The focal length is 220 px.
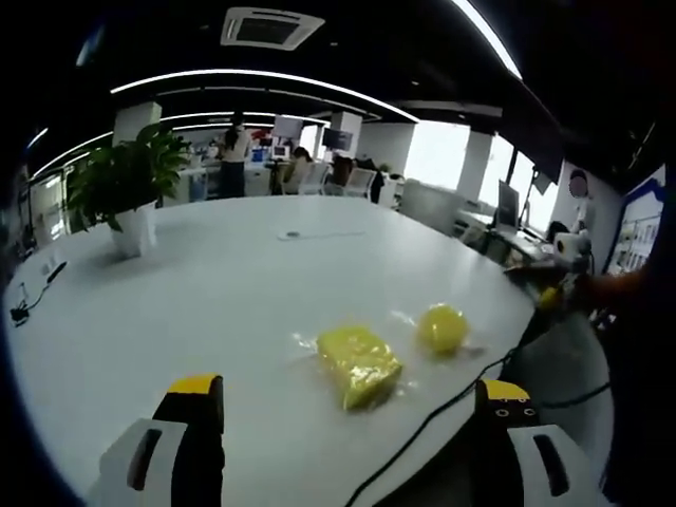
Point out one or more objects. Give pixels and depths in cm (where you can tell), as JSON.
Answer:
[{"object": "rounded yellow silicone sample", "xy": [443, 327], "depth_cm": 30.6}, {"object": "large white worktop", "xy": [211, 306], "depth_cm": 30.8}, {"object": "blocky yellow silicone sample", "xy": [358, 364], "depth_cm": 22.5}, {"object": "potted green plant", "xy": [129, 190]}]

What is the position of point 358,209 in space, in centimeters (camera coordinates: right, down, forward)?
(4.2, -32.1, 105.1)

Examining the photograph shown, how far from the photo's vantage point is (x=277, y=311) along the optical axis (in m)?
0.336

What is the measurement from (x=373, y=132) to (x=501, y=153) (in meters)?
3.785

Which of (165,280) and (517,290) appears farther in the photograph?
(517,290)

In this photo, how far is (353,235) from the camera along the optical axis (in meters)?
0.709

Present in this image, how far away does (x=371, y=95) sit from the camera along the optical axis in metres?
3.611

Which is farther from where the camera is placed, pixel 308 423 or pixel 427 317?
pixel 427 317

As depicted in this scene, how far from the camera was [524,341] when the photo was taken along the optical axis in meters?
0.356

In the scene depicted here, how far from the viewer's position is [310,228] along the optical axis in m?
0.689

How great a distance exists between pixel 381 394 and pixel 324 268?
30.7 cm

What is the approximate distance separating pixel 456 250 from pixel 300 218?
23.58 inches

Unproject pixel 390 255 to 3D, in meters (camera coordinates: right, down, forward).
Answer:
(0.112, -0.058, 0.617)

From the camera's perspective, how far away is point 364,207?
1135 mm

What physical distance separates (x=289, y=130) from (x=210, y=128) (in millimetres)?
4474

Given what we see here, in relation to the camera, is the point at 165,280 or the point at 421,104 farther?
the point at 421,104

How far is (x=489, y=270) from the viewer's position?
67.9 cm

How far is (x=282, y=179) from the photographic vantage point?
9.356ft
